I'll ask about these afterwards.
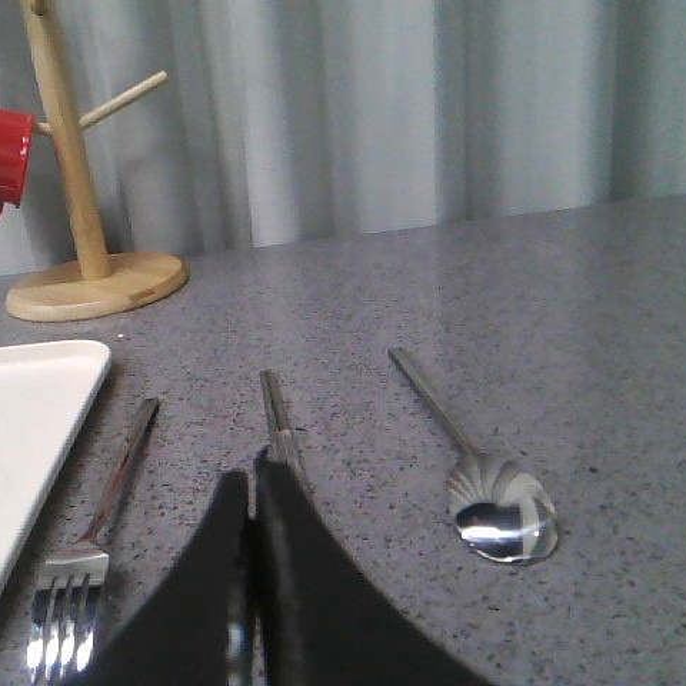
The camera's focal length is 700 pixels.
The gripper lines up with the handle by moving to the left.
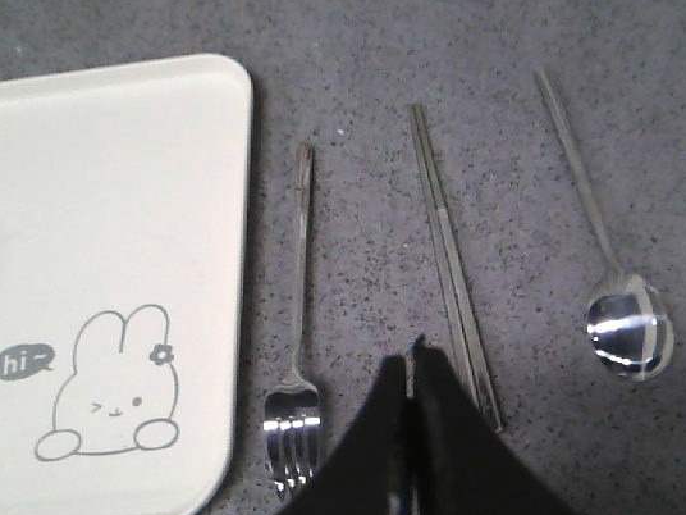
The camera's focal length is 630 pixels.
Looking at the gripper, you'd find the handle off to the right in this shot.
